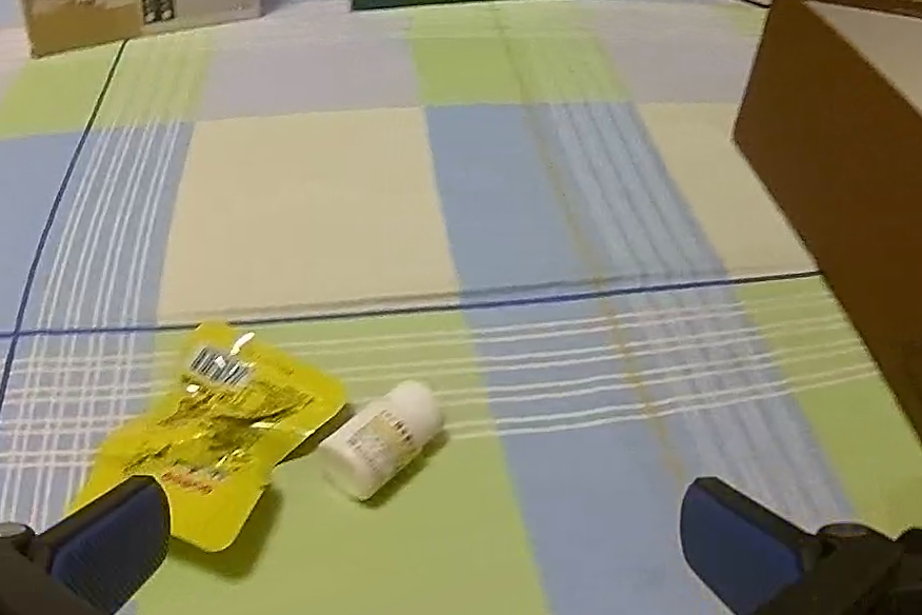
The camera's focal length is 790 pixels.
**Question:** A guess about which side of the small white bottle at (381, 440) the yellow foil packet at (207, 435) is on turned out correct. Which side was guessed, right or left?
**Answer:** Left

**Question:** If you widened the canvas to add room next to the yellow foil packet at (207, 435) on the side away from the small white bottle at (381, 440), which edge would you extend, left or right?
**Answer:** Left

